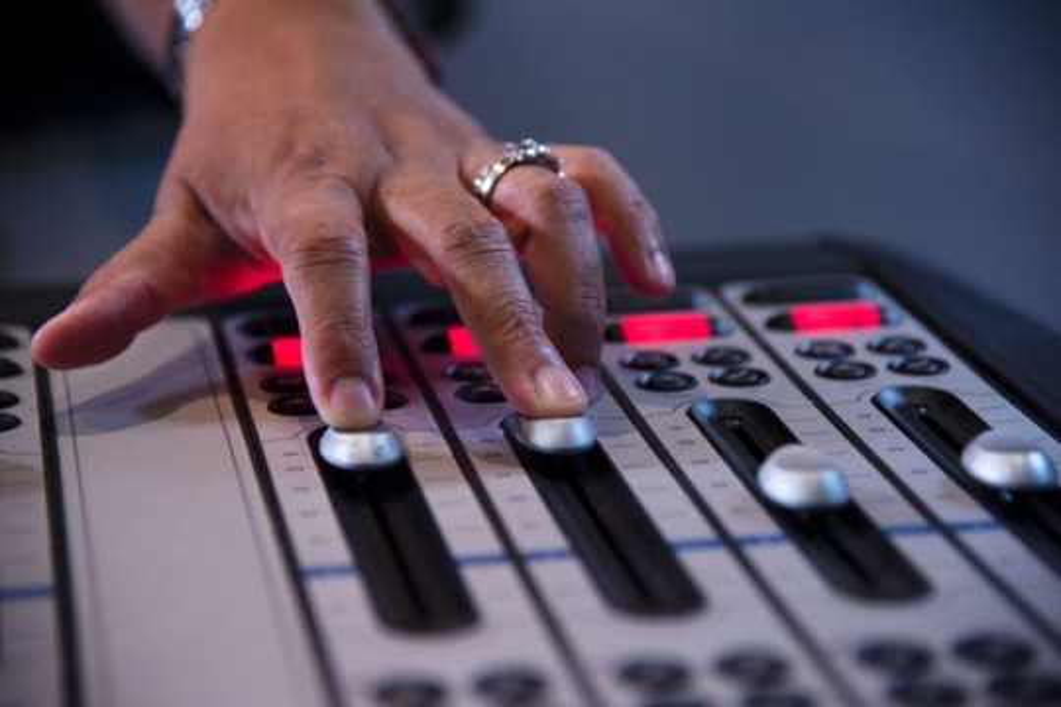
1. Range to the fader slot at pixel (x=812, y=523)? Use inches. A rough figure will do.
18 in, roughly.
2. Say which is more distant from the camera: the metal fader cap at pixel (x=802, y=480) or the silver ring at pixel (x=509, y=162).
The farther one is the silver ring.
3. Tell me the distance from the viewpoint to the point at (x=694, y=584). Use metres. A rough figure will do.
Its depth is about 0.43 m.
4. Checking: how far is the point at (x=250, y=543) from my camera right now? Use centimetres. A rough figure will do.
It's roughly 45 cm from the lens.
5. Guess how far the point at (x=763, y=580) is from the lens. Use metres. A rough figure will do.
Around 0.43 m.
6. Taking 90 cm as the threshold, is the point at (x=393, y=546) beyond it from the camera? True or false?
False
